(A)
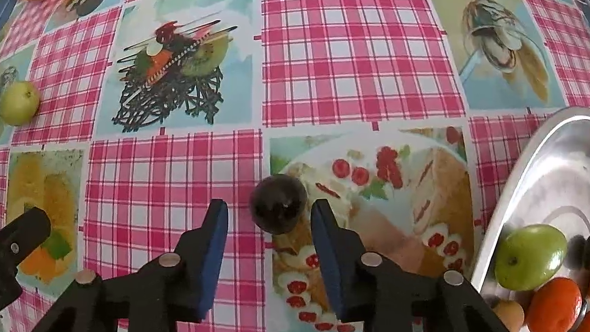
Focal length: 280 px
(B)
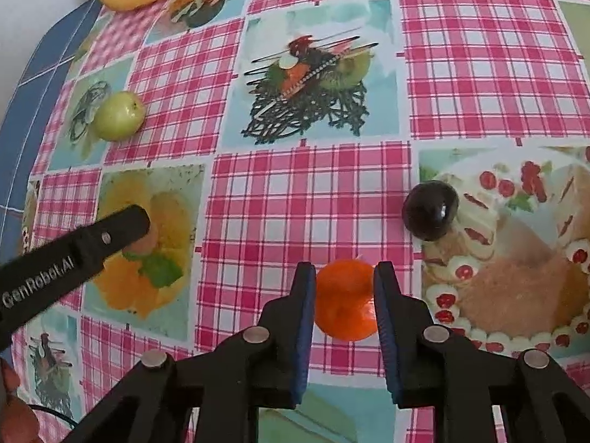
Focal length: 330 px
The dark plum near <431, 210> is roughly 24 millimetres across.
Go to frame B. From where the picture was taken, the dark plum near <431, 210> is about 140 millimetres away.
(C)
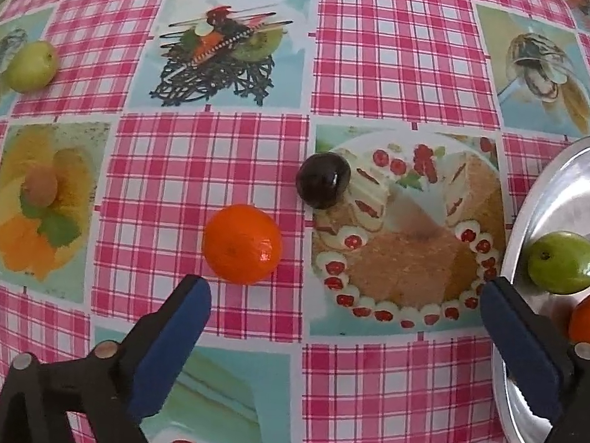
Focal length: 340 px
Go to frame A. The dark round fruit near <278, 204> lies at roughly 116 millimetres from the camera.
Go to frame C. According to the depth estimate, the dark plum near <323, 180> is 158 millimetres from the camera.
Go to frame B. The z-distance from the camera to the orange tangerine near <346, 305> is 119 millimetres.
